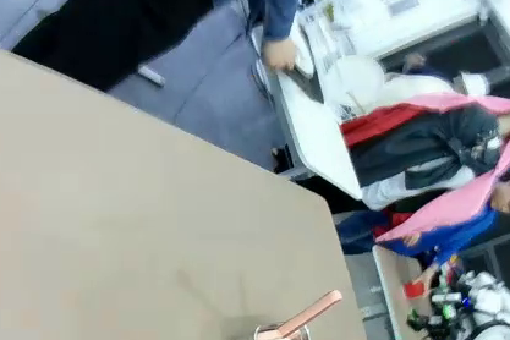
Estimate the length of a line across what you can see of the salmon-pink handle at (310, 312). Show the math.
Actual size ≈ 10.9 cm
Edges: (279, 333), (340, 293)
Size in pixels = √((340 - 279)² + (333 - 293)²) = 73 px
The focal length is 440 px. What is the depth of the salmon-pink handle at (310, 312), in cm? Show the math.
Depth = focal length × actual size / size in pixels = 440 × 10.9 / 73 = 65.7 cm
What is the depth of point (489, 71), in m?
3.815
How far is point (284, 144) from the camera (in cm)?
347.3
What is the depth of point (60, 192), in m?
0.472
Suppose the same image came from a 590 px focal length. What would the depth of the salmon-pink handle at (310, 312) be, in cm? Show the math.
Depth = focal length × actual size / size in pixels = 590 × 10.9 / 73 = 88.1 cm
